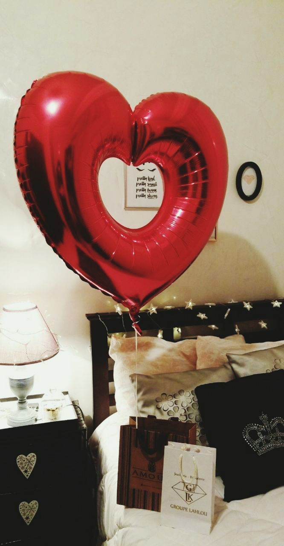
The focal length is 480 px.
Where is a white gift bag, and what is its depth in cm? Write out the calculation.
Pixel: (188, 486)
Opposite edges: (188, 444), (188, 529)
Apparent size = 529 − 444 = 85 px
True size ≈ 28.0 cm
Depth = focal length × true size ÷ apparent size = 480 × 28.0 ÷ 85 = 158.1 cm
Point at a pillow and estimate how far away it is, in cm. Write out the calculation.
Pixel: (176, 394)
Opposite edges: (137, 399), (233, 376)
Apparent size = √((233 − 137)² + (399 − 376)²) = 99 px
True size ≈ 40.7 cm
Depth = focal length × true size ÷ apparent size = 480 × 40.7 ÷ 99 = 197.3 cm
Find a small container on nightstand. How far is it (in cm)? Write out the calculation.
Pixel: (52, 405)
Opposite edges: (49, 420), (56, 389)
Apparent size = √((56 − 49)² + (420 − 389)²) = 32 px
True size ≈ 14.1 cm
Depth = focal length × true size ÷ apparent size = 480 × 14.1 ÷ 32 = 211.5 cm
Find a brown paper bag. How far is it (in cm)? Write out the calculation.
Pixel: (146, 458)
Opposite edges: (126, 505), (163, 419)
Apparent size = √((163 − 126)² + (505 − 419)²) = 94 px
True size ≈ 32.6 cm
Depth = focal length × true size ÷ apparent size = 480 × 32.6 ÷ 94 = 166.5 cm
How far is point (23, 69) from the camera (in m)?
2.18
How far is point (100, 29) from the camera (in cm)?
227.8
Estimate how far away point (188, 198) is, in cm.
126.5
